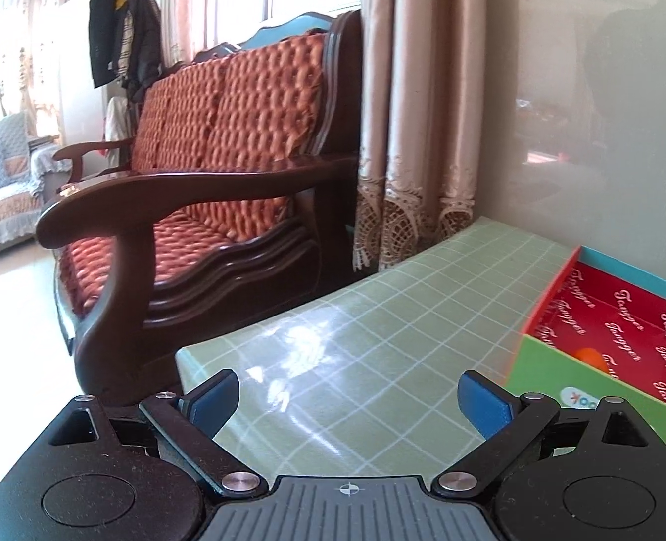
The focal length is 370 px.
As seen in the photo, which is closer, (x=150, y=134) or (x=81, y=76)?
(x=150, y=134)

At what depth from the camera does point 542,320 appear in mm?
322

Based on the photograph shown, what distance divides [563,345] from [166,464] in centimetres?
33.5

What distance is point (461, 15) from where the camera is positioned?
1.546 feet

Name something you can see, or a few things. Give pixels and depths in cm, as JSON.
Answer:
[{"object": "box", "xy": [617, 339], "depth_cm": 29.0}]

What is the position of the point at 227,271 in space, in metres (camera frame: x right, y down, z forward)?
(-0.192, 0.001, 0.653)

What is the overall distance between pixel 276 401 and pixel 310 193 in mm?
514

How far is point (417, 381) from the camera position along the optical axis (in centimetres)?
26.0

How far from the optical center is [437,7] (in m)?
0.48

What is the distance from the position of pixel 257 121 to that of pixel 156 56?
1.27 metres

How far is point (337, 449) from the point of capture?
0.21m

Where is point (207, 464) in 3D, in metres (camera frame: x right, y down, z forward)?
(-0.026, 0.039, 0.064)

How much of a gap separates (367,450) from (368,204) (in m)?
0.49

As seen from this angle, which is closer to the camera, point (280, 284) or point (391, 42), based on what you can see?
point (391, 42)

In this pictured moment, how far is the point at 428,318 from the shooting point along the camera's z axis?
33.3cm

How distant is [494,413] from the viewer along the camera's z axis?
100mm

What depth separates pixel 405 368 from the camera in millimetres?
273

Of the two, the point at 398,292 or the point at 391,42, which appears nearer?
the point at 398,292
